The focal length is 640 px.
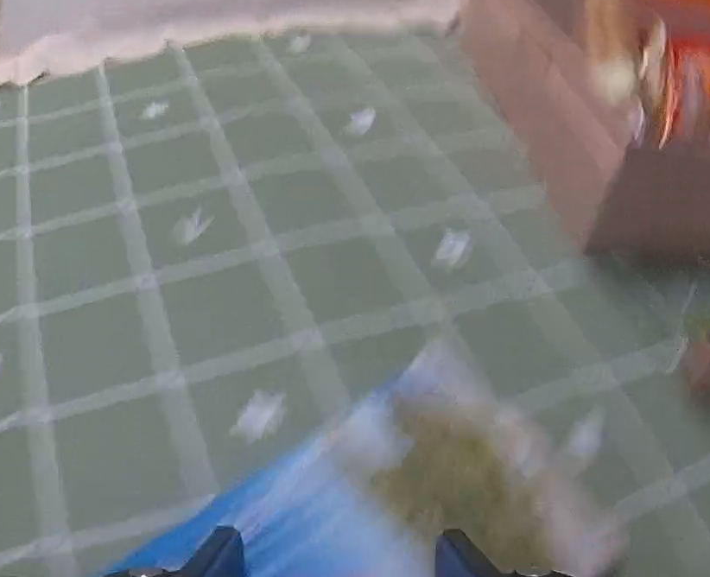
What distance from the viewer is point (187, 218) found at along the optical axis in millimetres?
272

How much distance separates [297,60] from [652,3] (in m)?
0.245

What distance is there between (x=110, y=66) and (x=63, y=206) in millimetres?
138

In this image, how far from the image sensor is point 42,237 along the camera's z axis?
0.260 m

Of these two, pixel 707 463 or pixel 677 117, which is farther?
pixel 677 117

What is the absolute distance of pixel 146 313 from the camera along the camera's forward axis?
0.770 ft

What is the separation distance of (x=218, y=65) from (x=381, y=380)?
24.0cm

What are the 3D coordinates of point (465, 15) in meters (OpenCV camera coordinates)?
(0.071, -0.178, 0.391)

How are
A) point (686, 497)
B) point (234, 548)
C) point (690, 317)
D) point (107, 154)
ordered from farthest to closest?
point (107, 154) > point (690, 317) > point (686, 497) > point (234, 548)

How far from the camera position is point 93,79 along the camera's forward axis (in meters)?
0.357

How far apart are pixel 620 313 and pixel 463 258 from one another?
70 mm

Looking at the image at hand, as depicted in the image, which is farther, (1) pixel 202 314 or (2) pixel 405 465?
(1) pixel 202 314

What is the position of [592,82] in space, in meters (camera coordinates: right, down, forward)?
(0.101, -0.091, 0.257)

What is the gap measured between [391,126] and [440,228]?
81mm

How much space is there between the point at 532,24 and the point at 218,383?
0.766 feet

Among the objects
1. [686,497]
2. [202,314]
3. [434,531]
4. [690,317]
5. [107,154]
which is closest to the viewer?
[434,531]

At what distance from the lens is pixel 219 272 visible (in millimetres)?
252

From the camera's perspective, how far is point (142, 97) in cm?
34.2

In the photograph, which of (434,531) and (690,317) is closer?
(434,531)

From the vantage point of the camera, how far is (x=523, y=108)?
1.059ft

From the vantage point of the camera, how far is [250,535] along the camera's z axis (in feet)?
0.530

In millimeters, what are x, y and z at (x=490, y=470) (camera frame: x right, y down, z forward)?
(40, 52, 180)

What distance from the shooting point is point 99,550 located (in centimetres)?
17.0
